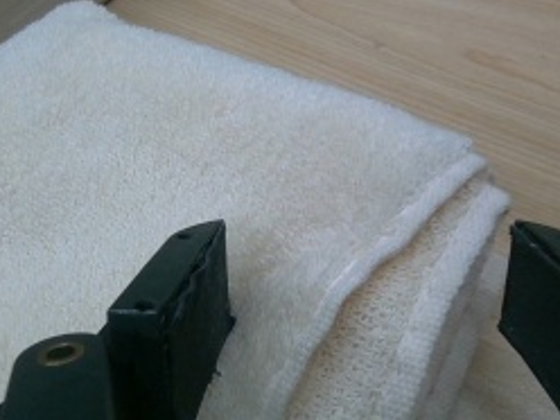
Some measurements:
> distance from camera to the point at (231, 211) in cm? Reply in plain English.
From the viewpoint of this photo, the point at (231, 211) is 10.9 centimetres away.
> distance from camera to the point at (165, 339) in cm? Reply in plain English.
From the viewpoint of this photo, the point at (165, 339) is 6.5 centimetres away.
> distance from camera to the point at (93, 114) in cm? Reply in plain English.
From the viewpoint of this photo, the point at (93, 114) is 12.8 centimetres away.
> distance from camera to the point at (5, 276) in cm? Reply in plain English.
From the viewpoint of this photo, the point at (5, 276) is 11.3 centimetres away.
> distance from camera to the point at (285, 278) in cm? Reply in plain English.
From the viewpoint of this photo, the point at (285, 278) is 9.8 centimetres away.
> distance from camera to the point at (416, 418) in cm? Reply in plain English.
From the viewpoint of this photo, the point at (416, 418) is 9.2 centimetres away.
